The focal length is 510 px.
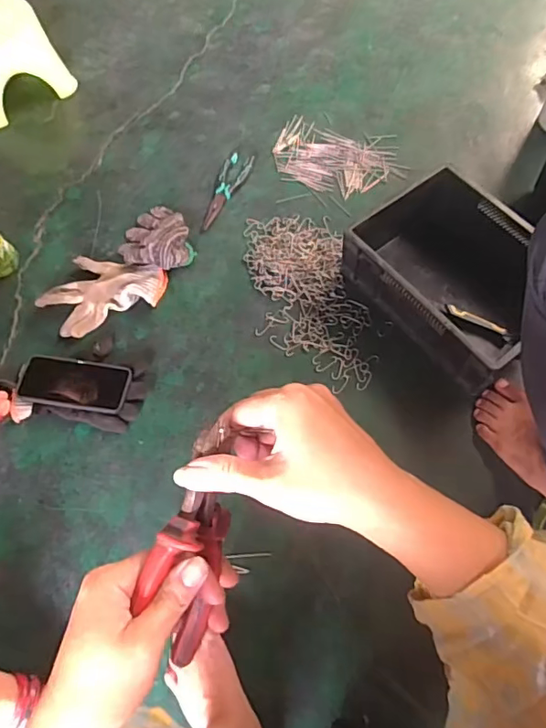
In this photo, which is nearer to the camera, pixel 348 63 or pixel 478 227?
pixel 478 227

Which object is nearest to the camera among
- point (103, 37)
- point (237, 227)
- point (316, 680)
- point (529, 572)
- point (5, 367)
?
point (529, 572)

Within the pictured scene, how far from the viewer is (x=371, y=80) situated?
117.6 centimetres

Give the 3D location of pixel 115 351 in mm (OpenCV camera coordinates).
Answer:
(-272, -22, 896)

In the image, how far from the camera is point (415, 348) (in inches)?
34.19

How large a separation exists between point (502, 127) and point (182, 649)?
1143mm

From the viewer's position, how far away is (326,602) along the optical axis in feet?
2.24

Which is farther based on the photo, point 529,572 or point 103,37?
point 103,37

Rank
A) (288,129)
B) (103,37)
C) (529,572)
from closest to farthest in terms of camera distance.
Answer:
1. (529,572)
2. (288,129)
3. (103,37)

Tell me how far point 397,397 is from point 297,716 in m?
0.47

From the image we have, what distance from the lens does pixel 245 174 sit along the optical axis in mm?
1056

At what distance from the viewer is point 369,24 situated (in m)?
1.26

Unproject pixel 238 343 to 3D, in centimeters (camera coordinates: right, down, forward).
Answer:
(-6.0, -3.6, 89.5)

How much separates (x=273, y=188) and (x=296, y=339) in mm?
347

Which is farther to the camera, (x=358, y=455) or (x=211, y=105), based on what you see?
(x=211, y=105)

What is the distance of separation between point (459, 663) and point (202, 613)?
0.514 feet

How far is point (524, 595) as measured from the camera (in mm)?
256

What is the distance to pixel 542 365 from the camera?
467mm

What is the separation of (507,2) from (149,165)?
0.99 m

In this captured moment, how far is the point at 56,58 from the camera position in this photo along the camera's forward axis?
1179 mm

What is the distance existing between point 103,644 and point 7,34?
129.2cm

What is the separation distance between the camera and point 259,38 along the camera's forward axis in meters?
1.25

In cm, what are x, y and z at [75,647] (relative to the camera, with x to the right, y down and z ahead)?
(-10.6, 15.2, 27.8)
